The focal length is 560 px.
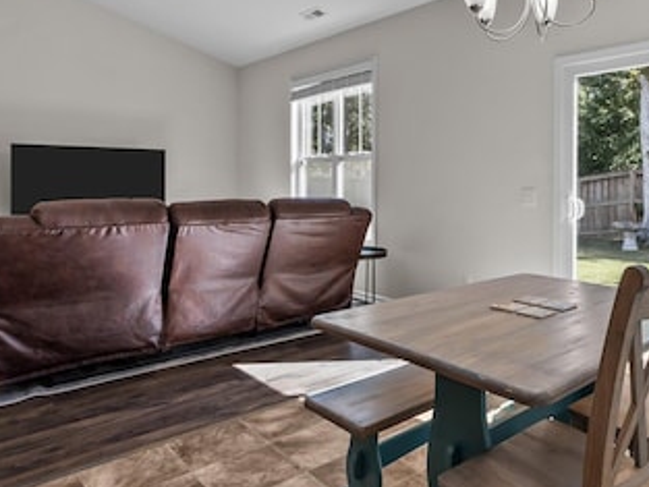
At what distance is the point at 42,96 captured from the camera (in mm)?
6394

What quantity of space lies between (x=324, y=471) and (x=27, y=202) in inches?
195

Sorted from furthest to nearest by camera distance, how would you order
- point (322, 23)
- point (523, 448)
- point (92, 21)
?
point (92, 21)
point (322, 23)
point (523, 448)

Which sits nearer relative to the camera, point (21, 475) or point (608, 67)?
point (21, 475)

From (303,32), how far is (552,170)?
3210 mm

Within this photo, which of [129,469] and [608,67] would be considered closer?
[129,469]

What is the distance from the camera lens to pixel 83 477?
8.05 feet

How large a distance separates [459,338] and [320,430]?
132 centimetres

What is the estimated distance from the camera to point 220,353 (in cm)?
386

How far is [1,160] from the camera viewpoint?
20.8 ft

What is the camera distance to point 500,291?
2.12 metres

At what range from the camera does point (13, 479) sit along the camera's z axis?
2488 millimetres

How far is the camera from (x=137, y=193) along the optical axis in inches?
262

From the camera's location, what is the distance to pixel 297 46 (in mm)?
5998

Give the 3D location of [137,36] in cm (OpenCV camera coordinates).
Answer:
(-203, -238, 671)

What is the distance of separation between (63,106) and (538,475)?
6.40 meters

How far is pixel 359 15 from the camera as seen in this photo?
15.8 ft

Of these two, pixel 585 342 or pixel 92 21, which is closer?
pixel 585 342

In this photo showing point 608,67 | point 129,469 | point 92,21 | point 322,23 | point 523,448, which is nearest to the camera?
point 523,448

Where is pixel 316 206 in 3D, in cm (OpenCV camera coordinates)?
(-2, -26, 377)

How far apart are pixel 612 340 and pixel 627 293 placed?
0.32 feet

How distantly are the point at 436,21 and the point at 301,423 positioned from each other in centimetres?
308

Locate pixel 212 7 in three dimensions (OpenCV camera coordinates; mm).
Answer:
(-1050, -2335, 5624)
